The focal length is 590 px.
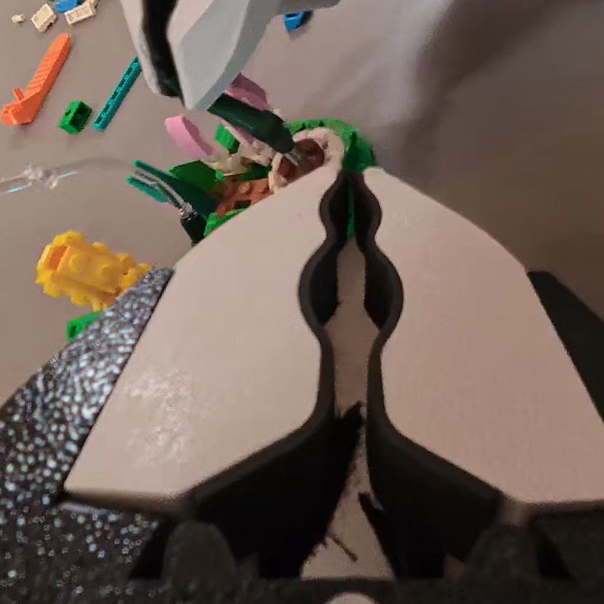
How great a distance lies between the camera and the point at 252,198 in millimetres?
190

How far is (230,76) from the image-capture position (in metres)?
0.157

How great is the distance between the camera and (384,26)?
0.731 feet

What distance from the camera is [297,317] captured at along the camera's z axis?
88 mm

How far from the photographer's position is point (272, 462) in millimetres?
71

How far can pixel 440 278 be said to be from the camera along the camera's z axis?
9.3 centimetres

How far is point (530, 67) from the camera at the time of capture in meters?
0.178
